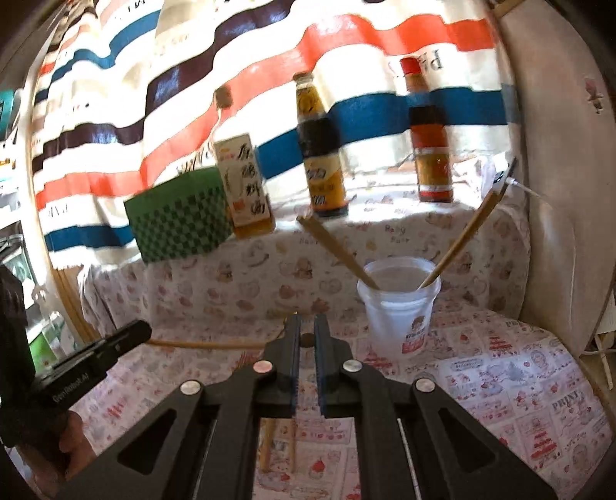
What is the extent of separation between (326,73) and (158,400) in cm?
51.1

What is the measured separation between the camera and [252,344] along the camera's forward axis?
1.049ft

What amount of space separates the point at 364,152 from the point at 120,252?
55.4 cm

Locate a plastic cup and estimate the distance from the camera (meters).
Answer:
[396,315], 0.226 meters

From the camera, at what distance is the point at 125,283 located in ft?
1.441

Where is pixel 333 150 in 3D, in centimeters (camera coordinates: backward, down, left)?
(-32.2, -16.3, -4.0)

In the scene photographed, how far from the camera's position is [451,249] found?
0.638 feet

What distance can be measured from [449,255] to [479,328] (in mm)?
160

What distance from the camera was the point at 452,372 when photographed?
0.210 meters

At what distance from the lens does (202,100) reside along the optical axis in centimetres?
34.1

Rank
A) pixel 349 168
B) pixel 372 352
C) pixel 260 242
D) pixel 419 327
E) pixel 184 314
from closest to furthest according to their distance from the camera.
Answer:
pixel 419 327
pixel 372 352
pixel 349 168
pixel 260 242
pixel 184 314

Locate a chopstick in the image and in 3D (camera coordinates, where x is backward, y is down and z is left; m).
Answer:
[200, 343], at (-0.352, 0.141, 0.178)

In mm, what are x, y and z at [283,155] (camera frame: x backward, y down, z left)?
(-359, -171, 37)

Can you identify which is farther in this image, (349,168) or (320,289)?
(320,289)

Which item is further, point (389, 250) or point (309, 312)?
point (309, 312)

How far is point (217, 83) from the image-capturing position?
0.301 meters

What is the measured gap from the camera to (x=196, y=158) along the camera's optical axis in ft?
1.328

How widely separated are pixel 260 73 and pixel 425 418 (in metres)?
0.436

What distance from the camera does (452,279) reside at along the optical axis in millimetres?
328

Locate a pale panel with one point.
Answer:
(558, 230)
